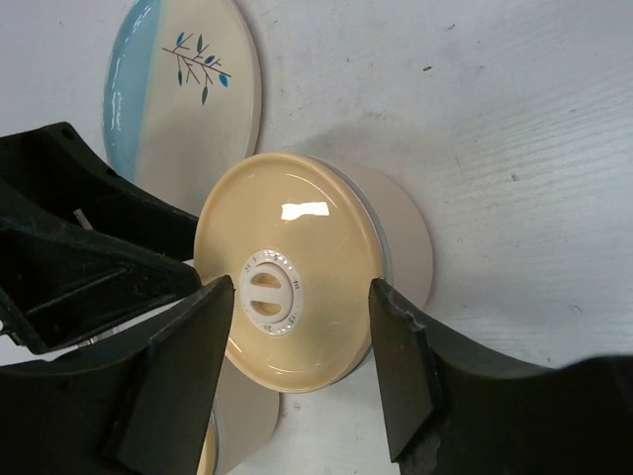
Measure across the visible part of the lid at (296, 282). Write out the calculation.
Real span ≈ 11.0 cm
Edges: (252, 157), (332, 382)
Span in pixels = √((332 - 252)² + (382 - 157)²) = 239 px
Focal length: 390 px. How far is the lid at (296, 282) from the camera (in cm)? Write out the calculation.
Distance = focal length · real span / span in pixels = 390 · 11.0 / 239 = 17.9 cm
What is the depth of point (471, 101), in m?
0.193
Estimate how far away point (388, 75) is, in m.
0.218
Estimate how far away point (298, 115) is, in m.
0.258
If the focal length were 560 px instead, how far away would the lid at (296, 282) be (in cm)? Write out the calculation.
Distance = focal length · real span / span in pixels = 560 · 11.0 / 239 = 25.8 cm
